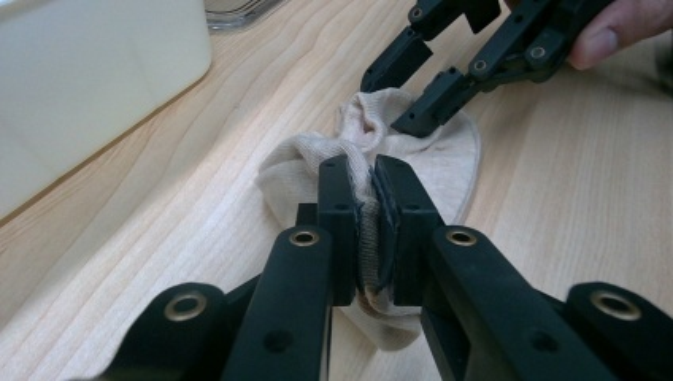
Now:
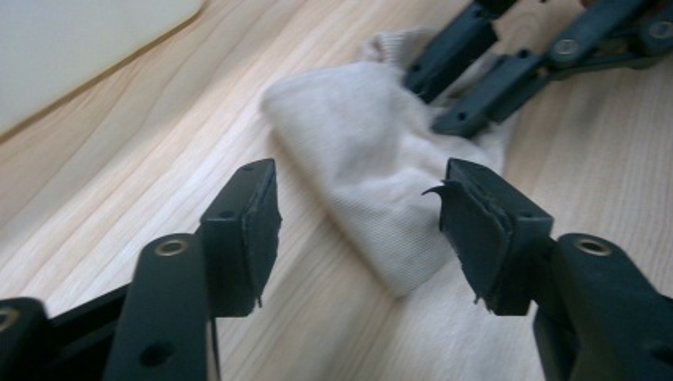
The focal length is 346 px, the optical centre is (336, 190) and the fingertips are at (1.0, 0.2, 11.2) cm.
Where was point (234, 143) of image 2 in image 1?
[242, 188]
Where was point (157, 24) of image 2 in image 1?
[172, 87]
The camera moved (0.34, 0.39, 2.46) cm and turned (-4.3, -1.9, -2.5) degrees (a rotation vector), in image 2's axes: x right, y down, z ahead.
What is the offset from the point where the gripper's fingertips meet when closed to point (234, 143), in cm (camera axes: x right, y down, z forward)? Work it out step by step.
Match in image 1: (242, 188)
Lens distortion: small
Corrected for the turn = (242, 188) rotated by (4.3, 1.9, 2.5) degrees = (255, 158)
Shift in x = 255 - 234 = 21 px
Pixels from centre = 255 - 336 = -81 px
Depth = (focal length × move right - pixels from centre × move ahead) / shift = (346 × 0.34 - (-81) × 2.46) / 21 = (117.64 - (-199.26)) / 21 = 316.9 / 21 = 15.1 cm
Right of the camera = (x - centre x) × depth / focal length = (234 - 336) × 15.1 / 346 = -4.5 cm
Down from the camera = (y - centre y) × depth / focal length = (143 - 190) × 15.1 / 346 = -2.1 cm
From the fingertips = (right, down, depth) - fingertips = (-4.5, -2.1, 15.1) - (1.0, 0.2, 11.2) = (-5.5, -2.3, 3.9) cm
Would the fingertips close on that exact spot? no
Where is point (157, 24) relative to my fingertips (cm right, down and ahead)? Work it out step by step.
Match in image 1: (172, 87)
Lens distortion: small
Corrected for the turn = (172, 87) rotated by (4.3, 1.9, 2.5) degrees = (187, 53)
Shift in x = 187 - 157 = 30 px
Pixels from centre = 187 - 336 = -149 px
Depth = (focal length × move right - pixels from centre × move ahead) / shift = (346 × 0.34 - (-149) × 2.46) / 30 = (117.64 - (-366.54)) / 30 = 484.18 / 30 = 16.1 cm
Right of the camera ≈ -8.4 cm
Down from the camera ≈ -7.9 cm
From the fingertips = (right, down, depth) - fingertips = (-8.4, -7.9, 16.1) - (1.0, 0.2, 11.2) = (-9.4, -8.1, 4.9) cm
Would the fingertips close on that exact spot? no
